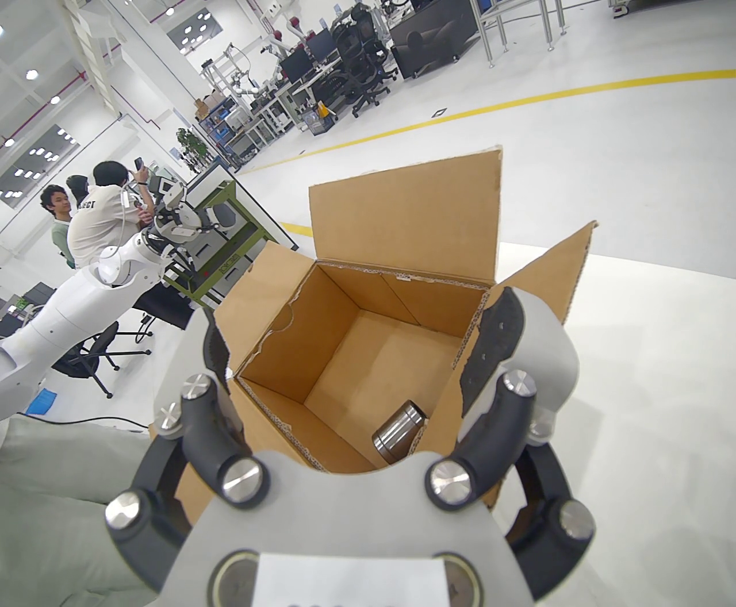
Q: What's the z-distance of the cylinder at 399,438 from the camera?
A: About 0.336 metres
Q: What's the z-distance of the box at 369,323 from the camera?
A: About 0.537 metres
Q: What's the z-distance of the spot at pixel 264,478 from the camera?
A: About 0.058 metres
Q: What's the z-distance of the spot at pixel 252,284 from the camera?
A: About 0.492 metres
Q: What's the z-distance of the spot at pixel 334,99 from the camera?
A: About 4.162 metres
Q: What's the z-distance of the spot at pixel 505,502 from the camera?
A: About 0.282 metres
